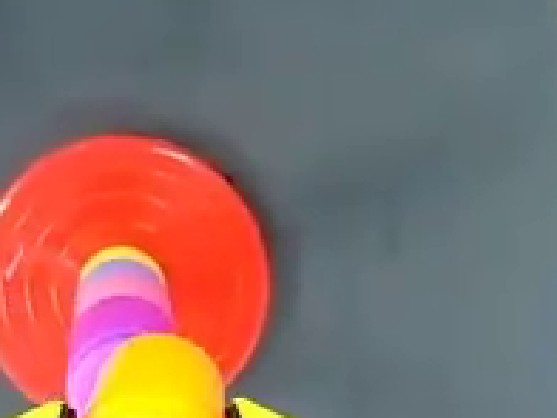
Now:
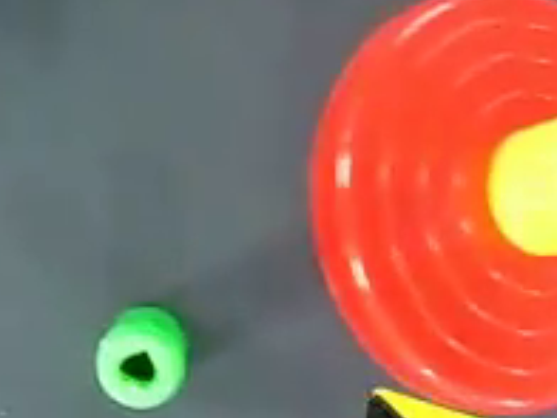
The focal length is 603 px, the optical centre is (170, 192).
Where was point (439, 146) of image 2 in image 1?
[42, 249]
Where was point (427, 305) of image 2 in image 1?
[19, 343]
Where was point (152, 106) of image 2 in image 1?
out of view
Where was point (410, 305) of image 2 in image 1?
[8, 341]
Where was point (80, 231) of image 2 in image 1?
out of view
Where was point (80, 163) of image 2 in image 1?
out of view
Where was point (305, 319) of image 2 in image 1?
out of view
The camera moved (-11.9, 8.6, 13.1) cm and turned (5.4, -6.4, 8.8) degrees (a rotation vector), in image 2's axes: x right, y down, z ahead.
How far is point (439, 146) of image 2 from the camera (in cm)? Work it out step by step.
Same point in image 1: (42, 249)
Lens distortion: too large to triangulate
Depth by eye ≈ 19.4 cm
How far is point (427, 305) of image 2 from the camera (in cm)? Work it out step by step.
Same point in image 1: (19, 343)
Lens distortion: too large to triangulate
Depth by eye ≈ 18.8 cm
